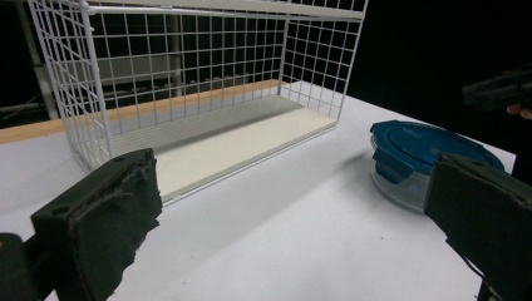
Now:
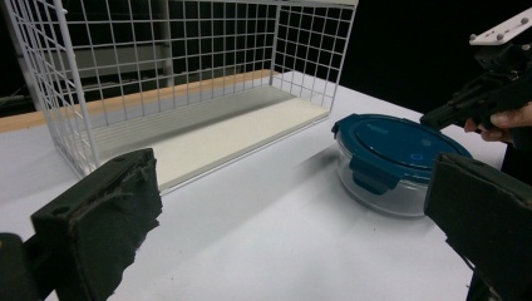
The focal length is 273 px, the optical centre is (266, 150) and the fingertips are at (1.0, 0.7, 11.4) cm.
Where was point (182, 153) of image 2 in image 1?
[193, 161]
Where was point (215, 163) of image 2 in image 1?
[225, 171]
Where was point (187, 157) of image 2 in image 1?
[198, 165]
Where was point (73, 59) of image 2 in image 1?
[96, 71]
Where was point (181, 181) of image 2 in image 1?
[191, 188]
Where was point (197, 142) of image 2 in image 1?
[208, 150]
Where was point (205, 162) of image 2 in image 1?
[215, 170]
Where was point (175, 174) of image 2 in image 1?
[186, 182]
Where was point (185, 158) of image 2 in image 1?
[195, 166]
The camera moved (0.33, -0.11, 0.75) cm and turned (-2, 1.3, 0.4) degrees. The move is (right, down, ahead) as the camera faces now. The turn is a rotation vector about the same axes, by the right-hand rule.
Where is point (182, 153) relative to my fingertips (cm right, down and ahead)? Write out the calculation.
Same point in image 1: (193, 161)
Lens distortion: small
Corrected for the turn = (193, 161) rotated by (2, -1.3, -0.4) degrees = (186, 152)
Parallax in x = 186 - 182 = 4 px, too small to triangulate
Depth: about 33.7 cm
Right of the camera = (x - centre x) * depth / focal length = (182 - 266) * 33.7 / 273 = -10.4 cm
Down from the camera = (y - centre y) * depth / focal length = (153 - 150) * 33.7 / 273 = 0.4 cm
Offset = (right, down, depth) - fingertips = (-10.4, 0.4, 33.7) - (1.0, 0.7, 11.4) = (-11.4, -0.3, 22.3) cm
Is that point where the fingertips would close? no
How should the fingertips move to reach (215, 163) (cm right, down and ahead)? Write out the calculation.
Same point in image 1: (225, 171)
Lens distortion: small
Corrected for the turn = (225, 171) rotated by (2, -1.3, -0.4) degrees = (219, 162)
Parallax in x = 219 - 215 = 4 px, too small to triangulate
Depth: about 33.4 cm
Right of the camera = (x - centre x) * depth / focal length = (215 - 266) * 33.4 / 273 = -6.2 cm
Down from the camera = (y - centre y) * depth / focal length = (163 - 150) * 33.4 / 273 = 1.6 cm
Offset = (right, down, depth) - fingertips = (-6.2, 1.6, 33.4) - (1.0, 0.7, 11.4) = (-7.2, 0.9, 22.0) cm
Is that point where the fingertips would close? no
